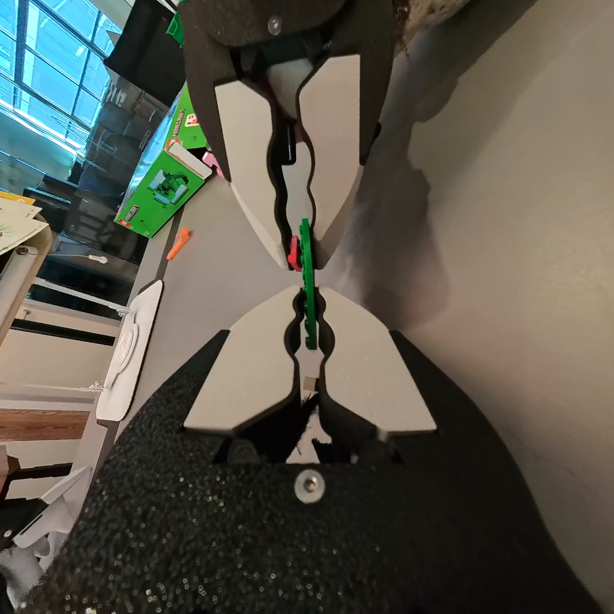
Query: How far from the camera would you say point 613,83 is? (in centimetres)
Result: about 11.0 cm
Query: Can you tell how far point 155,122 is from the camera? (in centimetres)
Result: about 336.6 cm
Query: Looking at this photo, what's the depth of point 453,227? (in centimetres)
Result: about 13.7 cm
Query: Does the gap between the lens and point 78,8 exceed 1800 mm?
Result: yep
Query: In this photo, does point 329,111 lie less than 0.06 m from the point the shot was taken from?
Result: nope
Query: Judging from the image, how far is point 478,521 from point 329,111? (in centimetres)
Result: about 14.3 cm
